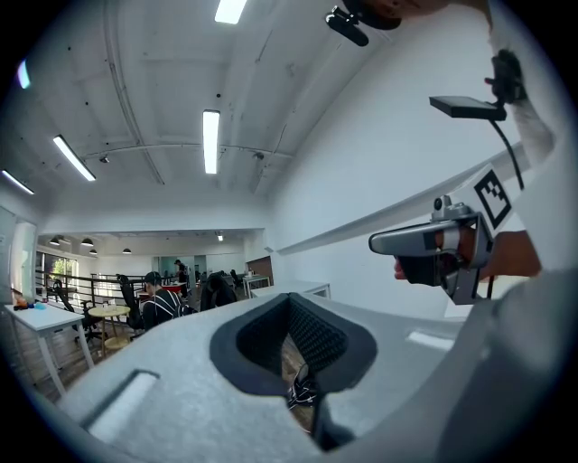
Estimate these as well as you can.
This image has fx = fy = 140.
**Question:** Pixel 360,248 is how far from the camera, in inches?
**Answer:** 58 in

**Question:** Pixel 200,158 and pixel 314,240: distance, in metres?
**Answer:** 2.88 m

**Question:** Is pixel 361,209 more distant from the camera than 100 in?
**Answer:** no

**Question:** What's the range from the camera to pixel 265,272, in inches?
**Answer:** 184 in

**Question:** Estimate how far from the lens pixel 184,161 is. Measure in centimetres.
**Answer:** 237 cm

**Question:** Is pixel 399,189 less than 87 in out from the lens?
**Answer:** yes

